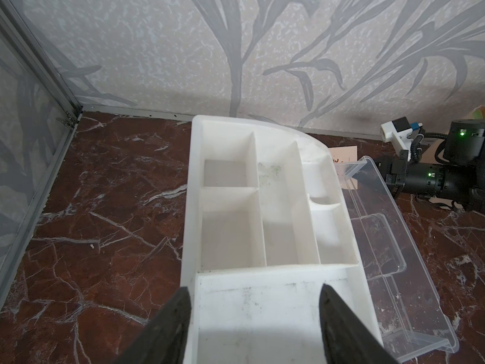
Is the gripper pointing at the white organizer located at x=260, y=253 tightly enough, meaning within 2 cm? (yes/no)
no
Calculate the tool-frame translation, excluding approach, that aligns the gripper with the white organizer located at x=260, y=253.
The gripper should go 0.5 cm right and 3.7 cm down.
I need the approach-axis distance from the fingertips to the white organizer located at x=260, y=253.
Still 6.2 cm.
